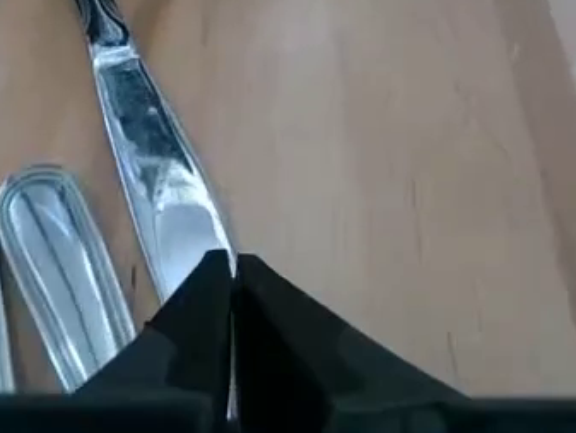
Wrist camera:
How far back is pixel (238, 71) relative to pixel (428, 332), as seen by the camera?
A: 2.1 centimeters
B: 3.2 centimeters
A

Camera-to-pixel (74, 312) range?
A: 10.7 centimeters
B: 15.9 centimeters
A

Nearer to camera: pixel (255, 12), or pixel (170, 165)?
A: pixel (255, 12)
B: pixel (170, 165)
B

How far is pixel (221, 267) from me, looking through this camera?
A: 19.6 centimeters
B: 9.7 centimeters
B

